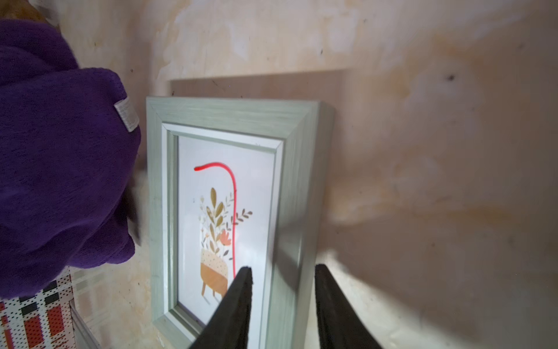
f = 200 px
Judging by eye, the cloth seen at (60, 151) is 11.8 cm from the camera.
The Euclidean distance from the cloth seen at (60, 151) to point (422, 152) measures 19.5 cm.
Along the camera's viewing axis, point (282, 249) is 9.8 cm out.
The camera sees point (450, 106) at a depth of 7.4 cm.
From where the picture was taken, point (62, 67) is about 13.2 cm away.
From the lens, point (422, 152) is about 8.0 cm away.
Point (108, 311) has a depth from the camera of 32.9 cm.
